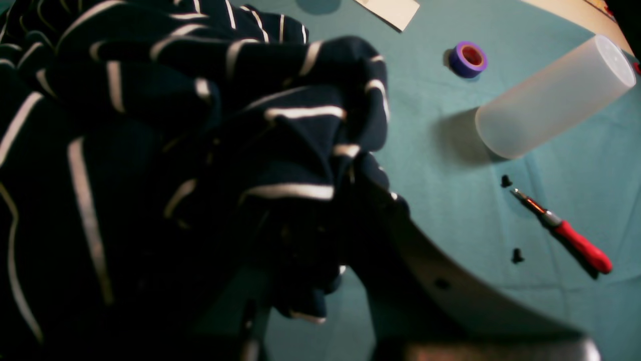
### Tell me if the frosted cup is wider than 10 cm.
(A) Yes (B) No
(B) No

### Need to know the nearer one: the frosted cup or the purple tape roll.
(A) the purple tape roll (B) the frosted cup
(B) the frosted cup

